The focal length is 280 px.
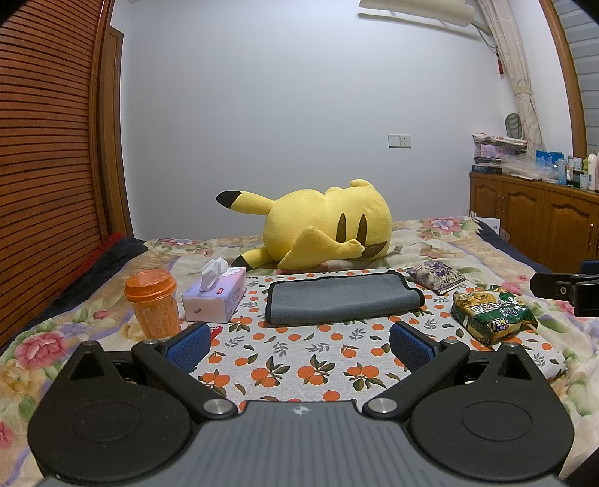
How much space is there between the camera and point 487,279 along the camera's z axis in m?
0.618

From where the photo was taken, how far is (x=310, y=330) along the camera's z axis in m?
0.465

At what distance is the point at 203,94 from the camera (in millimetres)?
1542

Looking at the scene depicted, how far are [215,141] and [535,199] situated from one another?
1.982 metres

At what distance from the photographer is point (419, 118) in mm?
1639

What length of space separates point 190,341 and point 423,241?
38.80 inches

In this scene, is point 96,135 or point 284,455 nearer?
point 284,455

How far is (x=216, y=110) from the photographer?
62.51 inches

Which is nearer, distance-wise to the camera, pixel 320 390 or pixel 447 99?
pixel 320 390

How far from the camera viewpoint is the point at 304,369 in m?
0.368

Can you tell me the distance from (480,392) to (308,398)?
0.293 meters

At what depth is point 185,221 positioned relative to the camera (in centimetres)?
181.9

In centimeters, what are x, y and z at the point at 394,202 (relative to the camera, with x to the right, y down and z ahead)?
(63.7, -39.5, 183.2)

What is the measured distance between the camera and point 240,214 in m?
1.823

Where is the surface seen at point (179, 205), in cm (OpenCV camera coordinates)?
(-84.8, -37.3, 178.1)

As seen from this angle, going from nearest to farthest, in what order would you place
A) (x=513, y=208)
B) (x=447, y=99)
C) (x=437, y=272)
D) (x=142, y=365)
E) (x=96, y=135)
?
(x=142, y=365) < (x=437, y=272) < (x=96, y=135) < (x=513, y=208) < (x=447, y=99)

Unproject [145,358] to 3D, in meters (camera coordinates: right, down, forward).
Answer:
(-0.052, 0.033, 0.078)

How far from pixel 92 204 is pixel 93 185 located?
0.069 meters

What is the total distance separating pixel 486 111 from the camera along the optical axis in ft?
5.199

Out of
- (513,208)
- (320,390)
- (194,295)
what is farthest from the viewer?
(513,208)

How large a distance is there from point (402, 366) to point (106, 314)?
605mm

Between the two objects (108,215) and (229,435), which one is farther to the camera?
(108,215)

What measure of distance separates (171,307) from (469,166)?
213.5 centimetres
